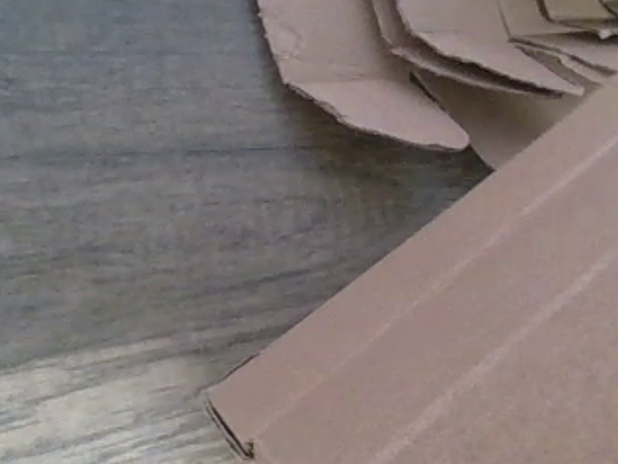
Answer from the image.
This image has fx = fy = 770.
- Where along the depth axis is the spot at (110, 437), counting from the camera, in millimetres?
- I'd estimate 234 millimetres.
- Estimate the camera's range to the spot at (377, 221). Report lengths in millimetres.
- About 294 millimetres from the camera.
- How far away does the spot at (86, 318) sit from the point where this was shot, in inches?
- The spot at (86, 318) sits about 9.6 inches away.
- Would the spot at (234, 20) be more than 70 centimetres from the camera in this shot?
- no
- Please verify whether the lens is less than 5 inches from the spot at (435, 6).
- no
